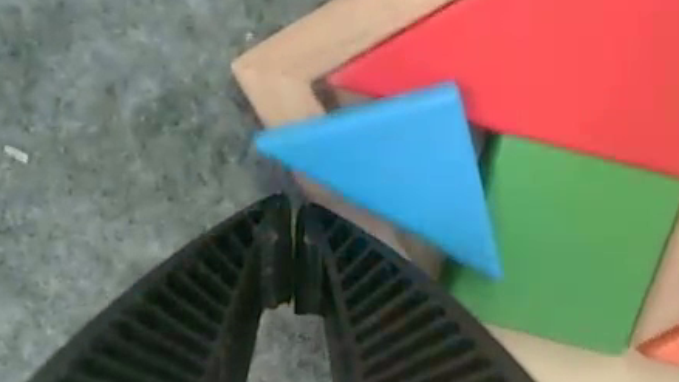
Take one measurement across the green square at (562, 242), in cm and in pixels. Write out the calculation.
Real span ≈ 3.5 cm
Opposite edges: (538, 337), (585, 156)
Apparent span = √((585 − 538)² + (337 − 156)²) = 187 px
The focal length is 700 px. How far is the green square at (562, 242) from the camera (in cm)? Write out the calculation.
Depth = focal length × real span ÷ apparent span = 700 × 3.5 ÷ 187 = 13.1 cm
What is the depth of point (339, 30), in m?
0.119
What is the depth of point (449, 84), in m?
0.117
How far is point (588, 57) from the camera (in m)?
0.121
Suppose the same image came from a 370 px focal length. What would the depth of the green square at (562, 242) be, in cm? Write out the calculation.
Depth = focal length × real span ÷ apparent span = 370 × 3.5 ÷ 187 = 6.9 cm
